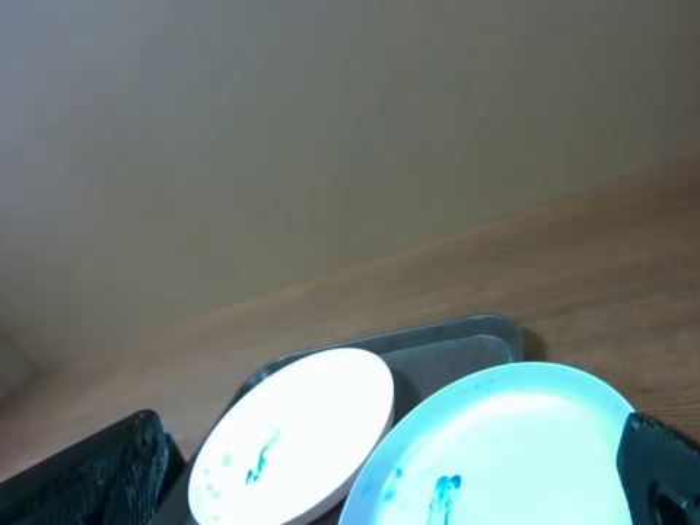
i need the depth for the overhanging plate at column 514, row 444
The estimated depth of the overhanging plate at column 514, row 444 from the camera is 28.3 cm.

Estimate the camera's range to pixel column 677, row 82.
In camera coordinates, pixel column 677, row 82 has a depth of 46.8 cm.

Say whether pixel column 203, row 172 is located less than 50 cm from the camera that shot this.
no

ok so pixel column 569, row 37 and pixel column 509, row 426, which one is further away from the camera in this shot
Of pixel column 569, row 37 and pixel column 509, row 426, the more distant from the viewpoint is pixel column 569, row 37.

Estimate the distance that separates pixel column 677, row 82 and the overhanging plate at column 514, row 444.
The 3D distance between pixel column 677, row 82 and the overhanging plate at column 514, row 444 comes to 43.3 cm.

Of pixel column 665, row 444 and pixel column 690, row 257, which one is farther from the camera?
In terms of distance to the camera, between pixel column 690, row 257 and pixel column 665, row 444 the larger belongs to pixel column 690, row 257.

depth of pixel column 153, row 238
The camera sees pixel column 153, row 238 at a depth of 75.6 cm.

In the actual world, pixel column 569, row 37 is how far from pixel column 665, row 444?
The estimated distance from pixel column 665, row 444 to pixel column 569, row 37 is 51.3 cm.

